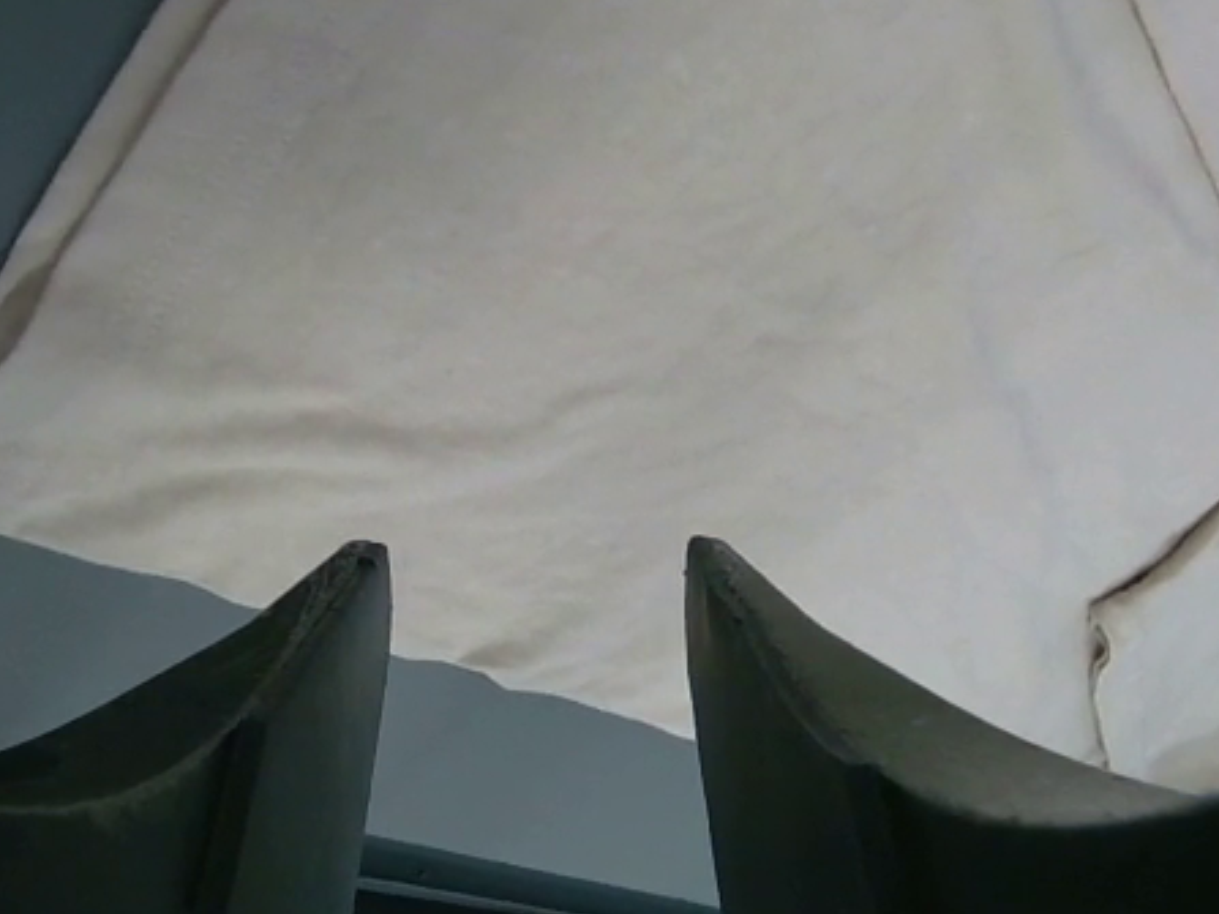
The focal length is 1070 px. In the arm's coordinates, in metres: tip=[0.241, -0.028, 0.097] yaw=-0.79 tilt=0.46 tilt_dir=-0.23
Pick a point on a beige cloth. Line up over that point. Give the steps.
Beige cloth: at (612, 162)
Going straight down, the gripper lands at: (373, 290)
Error right in the image ≈ 0.051 m
Error up in the image ≈ 0.019 m
Image right, in the arm's axes = (cos(yaw), sin(yaw)) = (cos(-0.79), sin(-0.79)) = (0.704, -0.710)
Image up, in the arm's axes = (-sin(yaw), cos(yaw)) = (0.710, 0.704)
Move = error right · image right + error up · image up = 0.051 · (0.704, -0.710) + 0.019 · (0.710, 0.704) = (0.049, -0.023) m
Target = tip + move = (0.241, -0.028) + (0.049, -0.023) = (0.290, -0.051) m
Length of the move = √(0.049² + (-0.023)²) = 0.054 m
Lined up already (within 0.02 m)? 0.054 ≥ 0.02, so no
